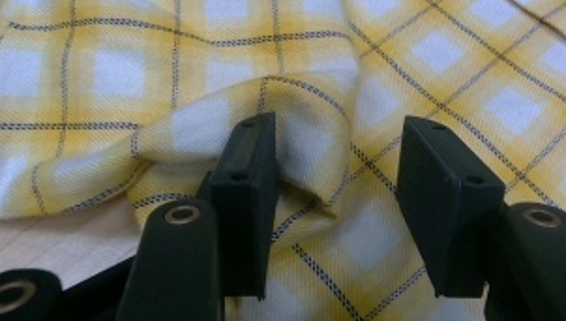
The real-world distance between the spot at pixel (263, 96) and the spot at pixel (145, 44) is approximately 5.3 centimeters.
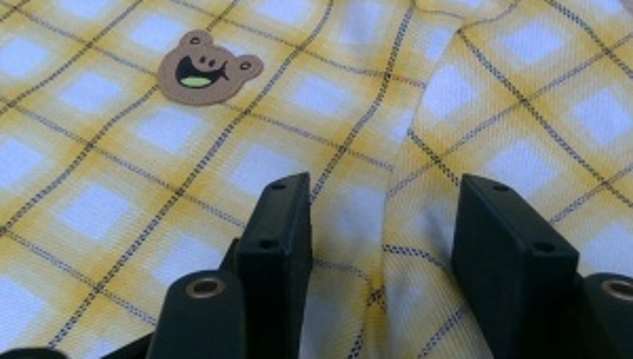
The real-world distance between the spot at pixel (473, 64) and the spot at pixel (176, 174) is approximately 9.2 centimeters.
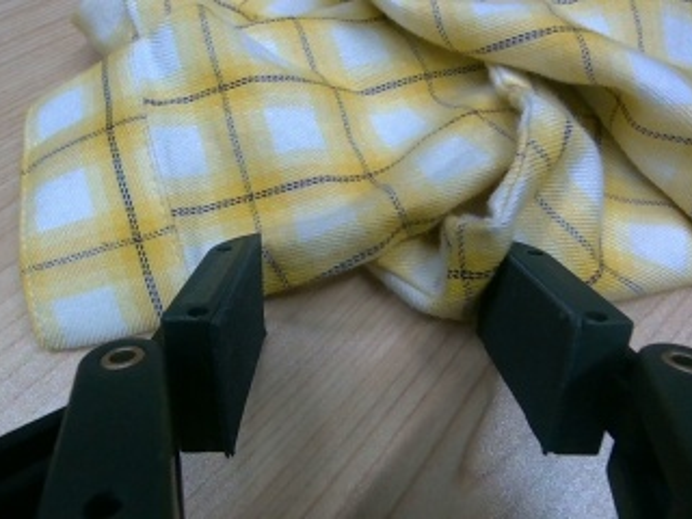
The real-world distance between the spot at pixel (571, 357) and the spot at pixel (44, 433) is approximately 7.2 centimeters.
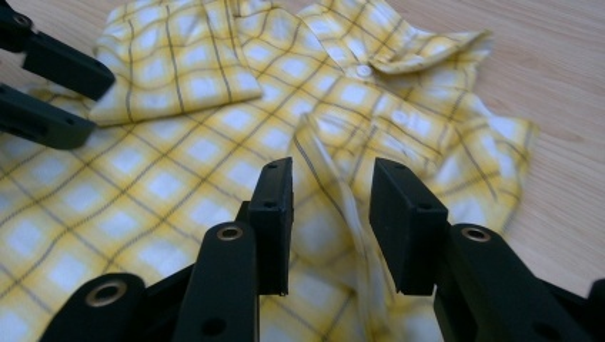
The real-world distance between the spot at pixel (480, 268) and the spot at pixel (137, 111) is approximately 19.1 centimeters.
